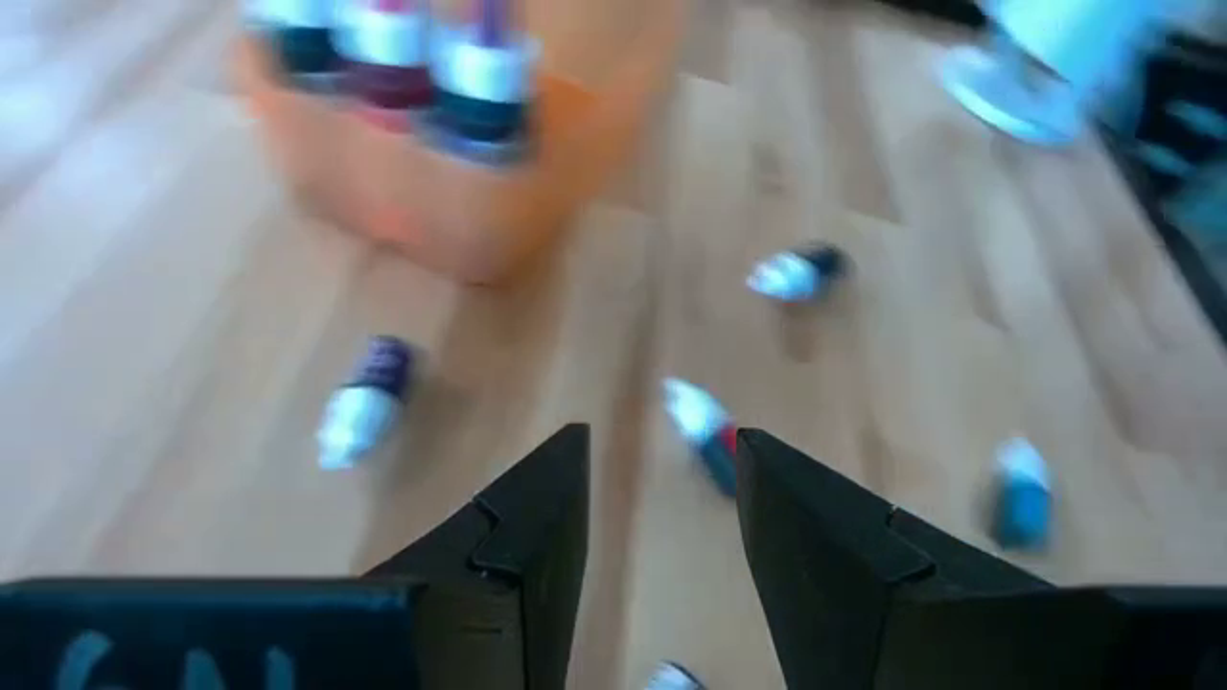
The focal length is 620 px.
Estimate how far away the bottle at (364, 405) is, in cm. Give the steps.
Physical size: about 2.1 cm
Opposite edges: (339, 389), (391, 424)
Size in pixels = sqrt((391 - 339)^2 + (424 - 389)^2) = 63 px
Depth = focal length * physical size / size in pixels = 620 * 2.1 / 63 = 20.7 cm
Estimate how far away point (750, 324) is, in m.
0.285
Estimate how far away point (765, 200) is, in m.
0.343
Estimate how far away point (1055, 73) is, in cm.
41.5
